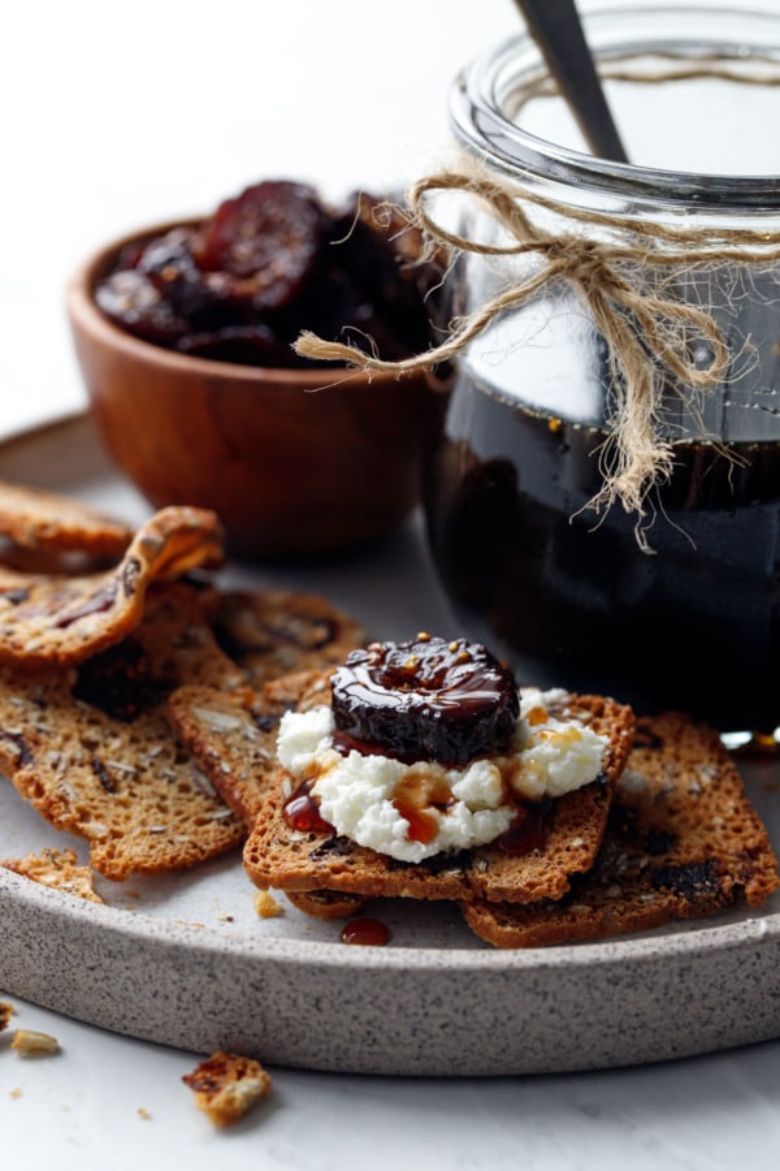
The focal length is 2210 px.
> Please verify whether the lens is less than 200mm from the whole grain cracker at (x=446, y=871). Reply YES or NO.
NO
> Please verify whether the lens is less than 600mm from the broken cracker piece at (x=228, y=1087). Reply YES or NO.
YES
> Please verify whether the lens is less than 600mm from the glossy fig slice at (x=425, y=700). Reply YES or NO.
YES
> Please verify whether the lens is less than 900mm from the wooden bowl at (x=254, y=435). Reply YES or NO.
YES
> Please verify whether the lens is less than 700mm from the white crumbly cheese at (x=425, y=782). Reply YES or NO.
YES
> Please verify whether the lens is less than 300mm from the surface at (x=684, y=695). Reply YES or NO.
NO
